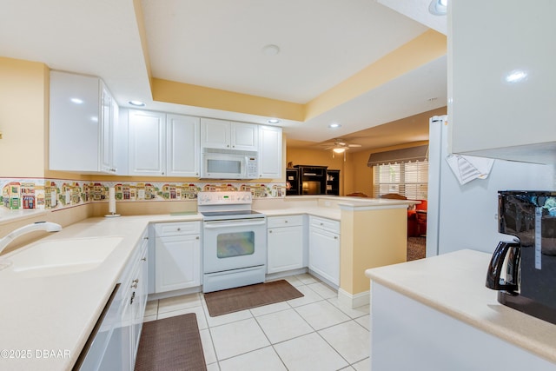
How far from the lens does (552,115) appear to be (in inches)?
21.1

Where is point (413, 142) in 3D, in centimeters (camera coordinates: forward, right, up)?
(632, 371, 117)

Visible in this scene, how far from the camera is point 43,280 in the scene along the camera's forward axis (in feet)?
3.01

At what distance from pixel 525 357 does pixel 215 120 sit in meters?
3.14

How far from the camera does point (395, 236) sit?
2.56m

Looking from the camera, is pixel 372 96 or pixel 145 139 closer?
pixel 372 96

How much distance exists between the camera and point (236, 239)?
2.81 m

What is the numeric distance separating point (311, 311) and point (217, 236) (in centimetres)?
128

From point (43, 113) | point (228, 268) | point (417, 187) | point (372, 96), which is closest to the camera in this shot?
point (43, 113)

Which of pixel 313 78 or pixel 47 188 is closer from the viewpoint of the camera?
pixel 47 188

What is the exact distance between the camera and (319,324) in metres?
2.09

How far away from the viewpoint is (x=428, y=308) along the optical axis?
843 millimetres

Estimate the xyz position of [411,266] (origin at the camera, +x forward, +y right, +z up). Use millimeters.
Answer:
(1116, 647, -392)

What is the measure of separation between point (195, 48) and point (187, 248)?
1.97 meters

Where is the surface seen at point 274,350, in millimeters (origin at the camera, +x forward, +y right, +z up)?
(1770, -23, -1269)

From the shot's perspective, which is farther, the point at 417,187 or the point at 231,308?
the point at 417,187

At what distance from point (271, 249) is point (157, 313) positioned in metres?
1.37

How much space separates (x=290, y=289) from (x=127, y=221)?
6.40 ft

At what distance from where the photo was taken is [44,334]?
60cm

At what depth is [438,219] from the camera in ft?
5.39

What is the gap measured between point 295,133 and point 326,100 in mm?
1185

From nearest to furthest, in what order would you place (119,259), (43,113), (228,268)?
1. (119,259)
2. (43,113)
3. (228,268)

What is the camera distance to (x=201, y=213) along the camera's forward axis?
3.04 metres
